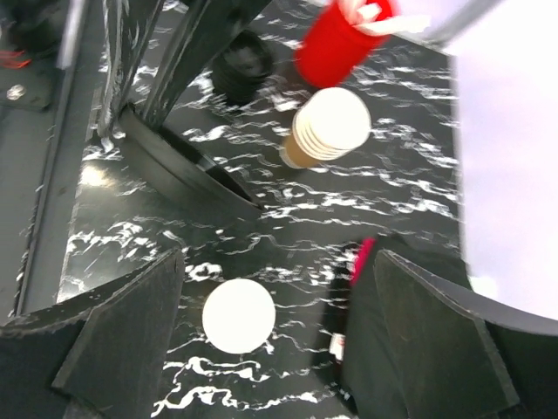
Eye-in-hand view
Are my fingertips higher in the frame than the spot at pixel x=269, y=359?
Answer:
Yes.
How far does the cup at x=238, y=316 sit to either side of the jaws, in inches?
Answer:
Best guess: 2.0 in left.
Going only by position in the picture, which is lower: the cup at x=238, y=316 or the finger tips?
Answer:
In the picture, the cup at x=238, y=316 appears lower than the finger tips.
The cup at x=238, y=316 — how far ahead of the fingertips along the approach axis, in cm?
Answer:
9.1 cm from the fingertips.
